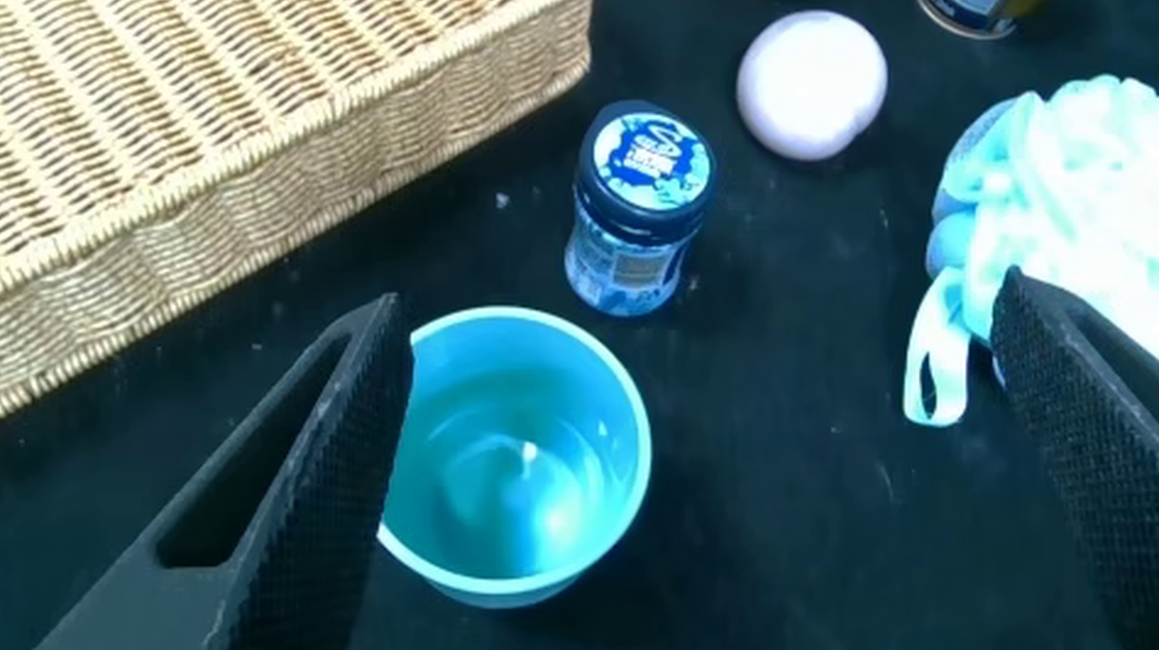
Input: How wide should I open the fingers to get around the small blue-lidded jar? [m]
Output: 0.045 m
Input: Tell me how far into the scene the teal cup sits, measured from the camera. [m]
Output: 0.296 m
